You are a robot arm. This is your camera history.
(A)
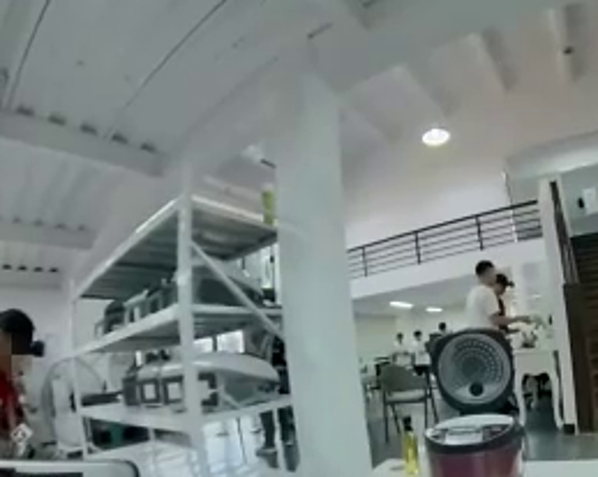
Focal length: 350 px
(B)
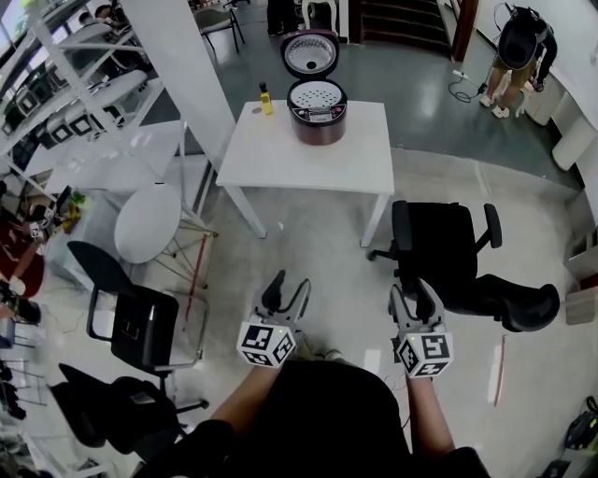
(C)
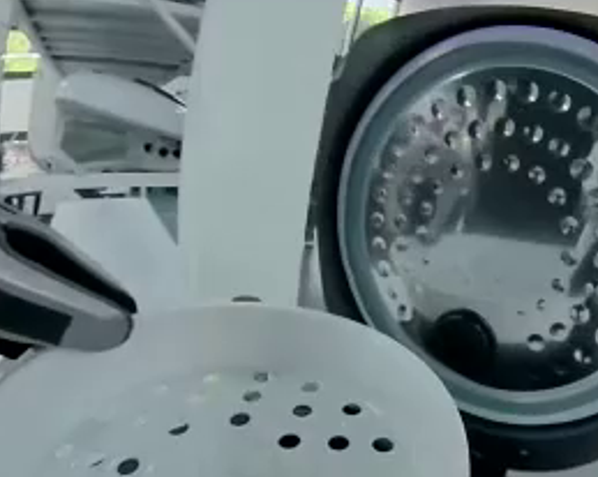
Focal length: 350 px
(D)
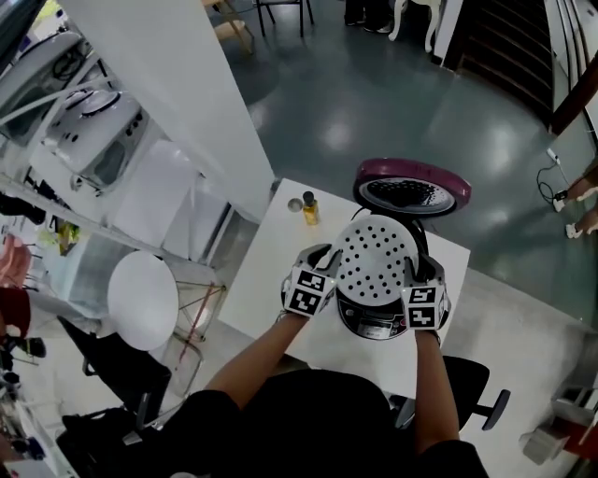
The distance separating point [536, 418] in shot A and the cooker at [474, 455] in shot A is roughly 2.96 metres.
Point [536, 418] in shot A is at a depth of 2.50 metres.
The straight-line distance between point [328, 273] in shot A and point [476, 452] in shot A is 1.08 metres.
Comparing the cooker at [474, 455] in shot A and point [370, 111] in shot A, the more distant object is point [370, 111] in shot A.
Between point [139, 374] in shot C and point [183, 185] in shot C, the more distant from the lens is point [183, 185] in shot C.
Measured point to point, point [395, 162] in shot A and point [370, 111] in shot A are 1.37 metres apart.
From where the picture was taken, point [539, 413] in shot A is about 2.60 metres away.
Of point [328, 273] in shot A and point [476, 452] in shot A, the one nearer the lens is point [476, 452] in shot A.
